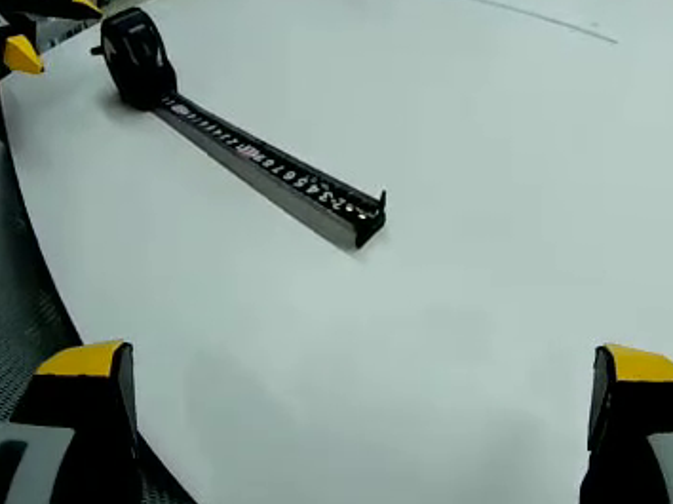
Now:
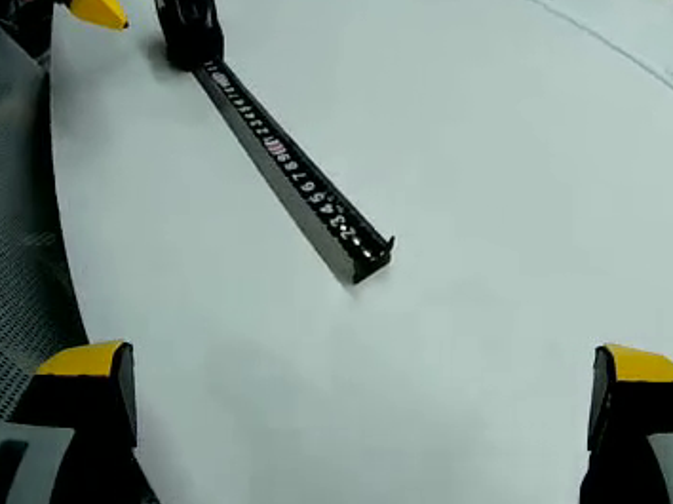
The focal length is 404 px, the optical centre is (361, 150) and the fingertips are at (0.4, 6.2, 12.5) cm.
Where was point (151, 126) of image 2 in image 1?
[117, 164]
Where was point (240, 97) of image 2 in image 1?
[203, 120]
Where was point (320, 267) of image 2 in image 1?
[318, 241]
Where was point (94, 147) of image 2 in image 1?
[63, 189]
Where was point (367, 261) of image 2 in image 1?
[365, 222]
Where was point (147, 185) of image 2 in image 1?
[127, 212]
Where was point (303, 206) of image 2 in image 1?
[288, 193]
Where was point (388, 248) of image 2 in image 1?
[381, 205]
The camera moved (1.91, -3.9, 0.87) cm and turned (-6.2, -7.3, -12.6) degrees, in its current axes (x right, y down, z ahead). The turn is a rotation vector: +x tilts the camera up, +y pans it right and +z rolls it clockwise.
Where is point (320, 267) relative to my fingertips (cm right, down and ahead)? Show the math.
In image 1: (318, 241)
Lens distortion: small
With the camera's turn undone = (318, 241) rotated by (6.2, 7.3, 12.6) degrees = (356, 190)
Parallax in y = 190 - 267 = -77 px
Pixels from centre = 190 - 150 = 40 px
Depth = (focal length × move down - pixels from centre × move ahead) / parallax = (404 × (-3.9) - 40 × 0.87) / (-77) = (-1575.6 - 34.8) / (-77) = -1610.4 / (-77) = 20.9 cm
Right of the camera ≈ -2.2 cm
Down from the camera ≈ 6.2 cm
Offset = (right, down, depth) - fingertips = (-2.2, 6.2, 20.9) - (0.4, 6.2, 12.5) = (-2.6, 0.0, 8.4) cm
Would closing now pinch that exact spot? no
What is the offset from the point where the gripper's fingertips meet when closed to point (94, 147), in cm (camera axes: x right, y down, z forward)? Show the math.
In image 1: (63, 189)
Lens distortion: large, but it mostly cancels out here
With the camera's turn undone = (63, 189) rotated by (6.2, 7.3, 12.6) degrees = (138, 89)
Parallax in y = 89 - 147 = -58 px
Pixels from centre = 89 - 150 = -61 px
Depth = (focal length × move down - pixels from centre × move ahead) / parallax = (404 × (-3.9) - (-61) × 0.87) / (-58) = (-1575.6 - (-53.07)) / (-58) = -1522.53 / (-58) = 26.3 cm
Right of the camera ≈ -20.6 cm
Down from the camera ≈ -0.3 cm
Offset = (right, down, depth) - fingertips = (-20.6, -0.3, 26.3) - (0.4, 6.2, 12.5) = (-21.0, -6.5, 13.8) cm
Would closing now pinch that exact spot? no
